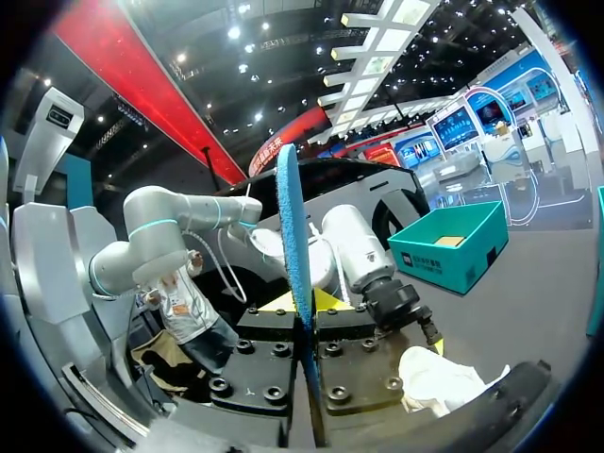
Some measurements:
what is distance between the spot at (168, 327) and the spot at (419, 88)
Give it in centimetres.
Approx. 1019.0cm.
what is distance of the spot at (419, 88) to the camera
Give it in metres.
Approx. 6.354m.
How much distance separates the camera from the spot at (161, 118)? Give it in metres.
Approx. 4.177m.
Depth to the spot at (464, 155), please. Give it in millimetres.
Approx. 4779mm.
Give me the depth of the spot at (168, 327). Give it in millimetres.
Approx. 925mm.
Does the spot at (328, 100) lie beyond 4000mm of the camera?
Yes.
